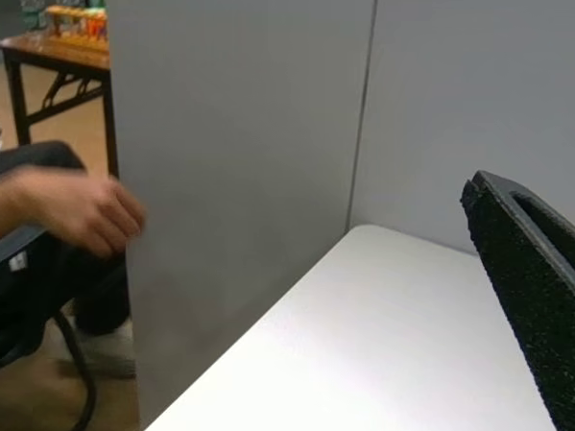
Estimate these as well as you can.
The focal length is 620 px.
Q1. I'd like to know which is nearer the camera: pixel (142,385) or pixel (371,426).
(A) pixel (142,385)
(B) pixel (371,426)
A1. B

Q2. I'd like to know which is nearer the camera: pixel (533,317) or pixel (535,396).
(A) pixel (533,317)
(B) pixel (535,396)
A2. A

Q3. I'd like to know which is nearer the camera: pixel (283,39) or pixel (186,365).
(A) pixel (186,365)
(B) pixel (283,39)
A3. B

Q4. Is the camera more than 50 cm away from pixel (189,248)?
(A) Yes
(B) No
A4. A

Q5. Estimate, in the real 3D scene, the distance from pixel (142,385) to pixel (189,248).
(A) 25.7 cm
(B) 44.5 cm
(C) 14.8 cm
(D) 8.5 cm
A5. B

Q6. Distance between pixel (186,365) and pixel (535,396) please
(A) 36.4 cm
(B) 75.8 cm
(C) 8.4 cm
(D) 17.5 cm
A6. B

